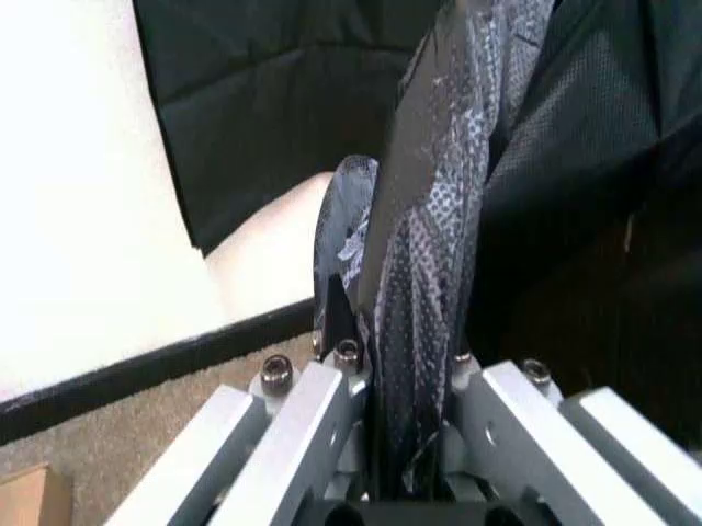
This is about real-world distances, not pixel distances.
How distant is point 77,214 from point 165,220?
0.076 meters

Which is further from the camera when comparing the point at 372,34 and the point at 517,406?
the point at 372,34

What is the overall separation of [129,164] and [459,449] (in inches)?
14.01

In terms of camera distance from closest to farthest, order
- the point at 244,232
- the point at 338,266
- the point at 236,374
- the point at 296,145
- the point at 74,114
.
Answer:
the point at 338,266, the point at 74,114, the point at 296,145, the point at 244,232, the point at 236,374

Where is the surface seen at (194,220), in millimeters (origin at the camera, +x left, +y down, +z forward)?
(141, -30, 325)

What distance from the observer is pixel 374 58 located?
346 mm

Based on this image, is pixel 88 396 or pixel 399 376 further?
pixel 88 396

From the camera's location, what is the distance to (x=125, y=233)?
36.7 centimetres

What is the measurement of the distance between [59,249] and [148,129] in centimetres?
13.0

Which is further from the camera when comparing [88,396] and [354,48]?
[88,396]

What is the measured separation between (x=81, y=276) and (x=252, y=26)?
0.881ft

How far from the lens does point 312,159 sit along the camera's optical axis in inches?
15.77

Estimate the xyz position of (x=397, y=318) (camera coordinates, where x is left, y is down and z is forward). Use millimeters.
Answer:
(-12, 10, 87)

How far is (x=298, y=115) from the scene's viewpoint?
0.356 metres

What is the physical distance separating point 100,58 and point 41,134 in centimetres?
7.1

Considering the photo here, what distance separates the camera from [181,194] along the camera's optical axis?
0.308 metres

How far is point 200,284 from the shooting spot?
444 millimetres

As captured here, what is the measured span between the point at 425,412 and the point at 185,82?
265mm

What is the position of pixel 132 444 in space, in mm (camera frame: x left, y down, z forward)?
(277, 172, 451)

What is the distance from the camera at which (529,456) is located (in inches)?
2.68

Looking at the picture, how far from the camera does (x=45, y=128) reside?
295mm

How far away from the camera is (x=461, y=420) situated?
0.298 feet

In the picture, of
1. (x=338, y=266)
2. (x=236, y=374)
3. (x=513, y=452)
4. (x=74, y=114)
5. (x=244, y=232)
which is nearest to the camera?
(x=513, y=452)
